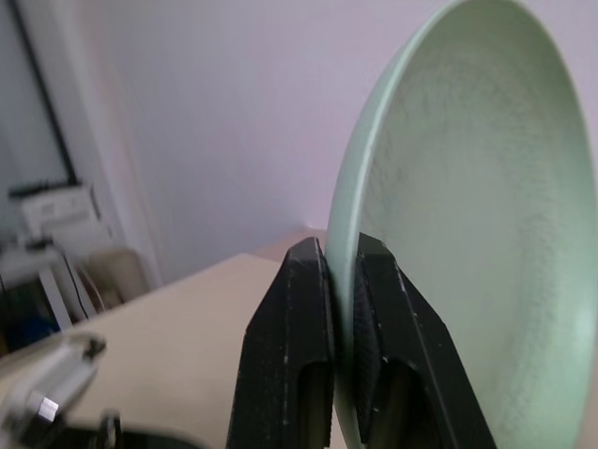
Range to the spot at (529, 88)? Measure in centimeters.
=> 15.6 cm
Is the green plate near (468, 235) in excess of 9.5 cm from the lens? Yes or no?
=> Yes
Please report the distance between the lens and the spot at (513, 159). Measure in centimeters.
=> 16.6 cm
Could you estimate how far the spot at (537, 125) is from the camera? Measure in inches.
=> 6.6 in
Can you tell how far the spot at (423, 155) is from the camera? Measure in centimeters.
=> 12.7 cm
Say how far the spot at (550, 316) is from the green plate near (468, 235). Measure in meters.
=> 0.075 m
